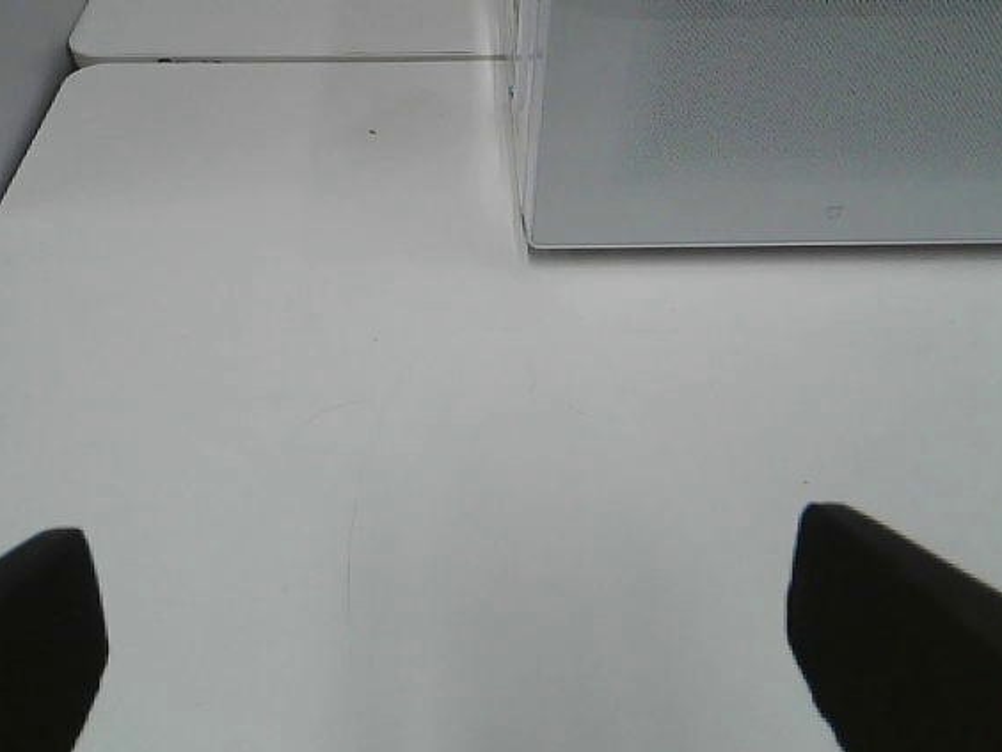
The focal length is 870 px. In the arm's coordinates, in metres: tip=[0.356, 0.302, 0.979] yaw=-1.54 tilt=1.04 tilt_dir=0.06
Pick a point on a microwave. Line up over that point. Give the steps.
Microwave: pixel (683, 123)
Where the gripper would land: below the picture
Offset right in the picture ≈ 0.123 m
Offset up in the picture ≈ 0.355 m
Picture right, in the arm's axes = (cos(yaw), sin(yaw)) = (cos(-1.54), sin(-1.54)) = (0.031, -1.000)
Picture up, in the arm's axes = (-sin(yaw), cos(yaw)) = (1.000, 0.031)
Move = offset right × picture right + offset up × picture up = 0.123 × (0.031, -1.000) + 0.355 × (1.000, 0.031) = (0.359, -0.112) m
New position = tip + move = (0.356, 0.302) + (0.359, -0.112) = (0.715, 0.190) m
Length of the move = √(0.359² + (-0.112)²) = 0.376 m
Already lined up (within 0.02 m)? 0.376 ≥ 0.02, so no
